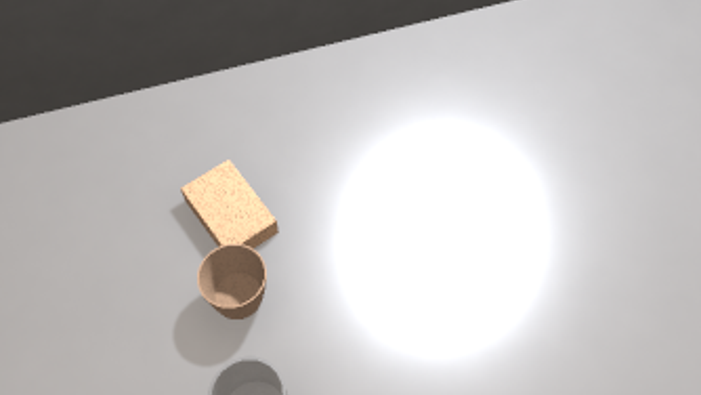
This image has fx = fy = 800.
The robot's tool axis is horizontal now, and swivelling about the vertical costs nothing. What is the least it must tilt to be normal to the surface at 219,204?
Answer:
90 degrees
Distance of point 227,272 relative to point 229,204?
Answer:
8 centimeters
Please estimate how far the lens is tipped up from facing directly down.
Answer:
29 degrees
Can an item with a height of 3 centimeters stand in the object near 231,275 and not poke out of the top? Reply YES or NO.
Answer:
YES
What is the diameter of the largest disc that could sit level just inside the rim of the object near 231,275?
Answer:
7 centimeters
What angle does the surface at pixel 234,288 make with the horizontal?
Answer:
1 degree
